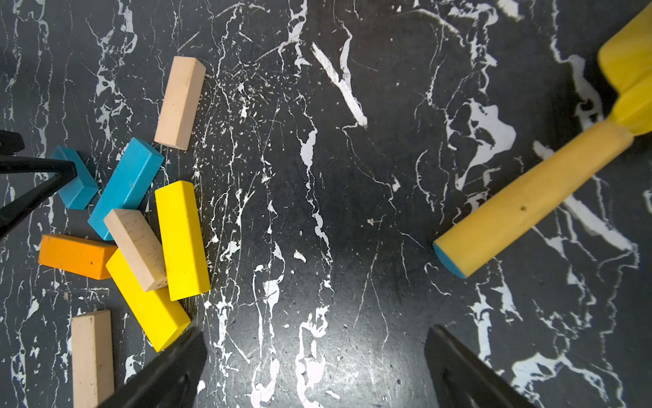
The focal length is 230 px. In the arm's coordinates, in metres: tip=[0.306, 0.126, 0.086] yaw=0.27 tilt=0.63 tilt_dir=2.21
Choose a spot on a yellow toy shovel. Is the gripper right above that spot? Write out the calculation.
Yellow toy shovel: pixel (529, 198)
Going straight down, the gripper lands at: (344, 293)
Error right in the picture ≈ 0.103 m
Error up in the picture ≈ 0.058 m
Picture right, in the arm's axes = (cos(yaw), sin(yaw)) = (cos(0.27), sin(0.27)) = (0.964, 0.267)
Picture up, in the arm's axes = (-sin(yaw), cos(yaw)) = (-0.267, 0.964)
Move = error right × picture right + error up × picture up = 0.103 × (0.964, 0.267) + 0.058 × (-0.267, 0.964) = (0.084, 0.083) m
New position = tip + move = (0.306, 0.126) + (0.084, 0.083) = (0.390, 0.209) m
Distance to move = √(0.084² + 0.083²) = 0.118 m
Lined up (within 0.02 m)? 0.118 ≥ 0.02, so no
